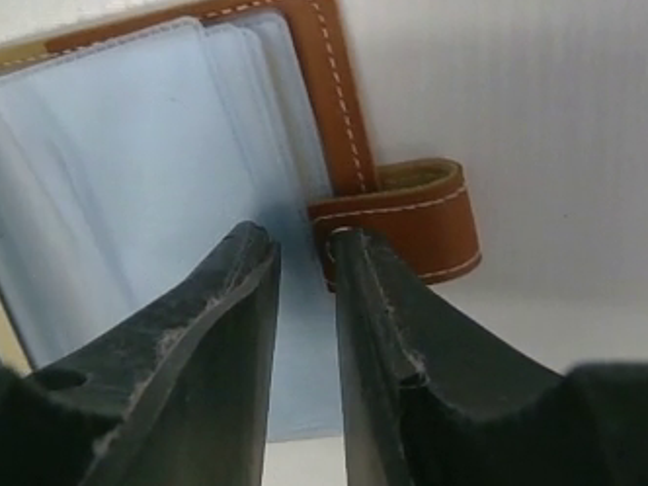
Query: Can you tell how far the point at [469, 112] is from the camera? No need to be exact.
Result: Approximately 15cm.
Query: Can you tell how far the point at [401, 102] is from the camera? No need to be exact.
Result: Approximately 15cm.
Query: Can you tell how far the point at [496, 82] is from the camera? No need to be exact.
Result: Approximately 15cm.
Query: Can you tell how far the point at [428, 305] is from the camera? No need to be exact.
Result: Approximately 10cm.
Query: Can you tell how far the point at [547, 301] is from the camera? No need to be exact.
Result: Approximately 17cm.
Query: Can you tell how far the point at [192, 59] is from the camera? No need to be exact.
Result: Approximately 15cm.
